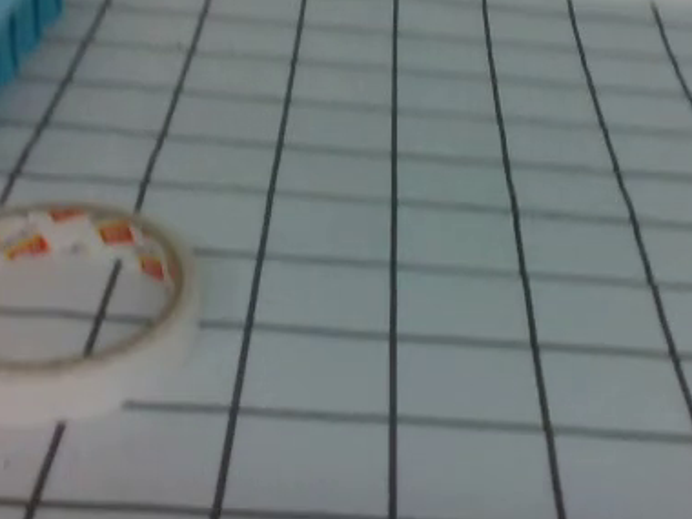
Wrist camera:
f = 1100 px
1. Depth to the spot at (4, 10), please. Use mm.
444 millimeters
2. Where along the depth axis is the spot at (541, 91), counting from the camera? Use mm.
522 millimeters
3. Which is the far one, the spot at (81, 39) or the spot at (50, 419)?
the spot at (81, 39)
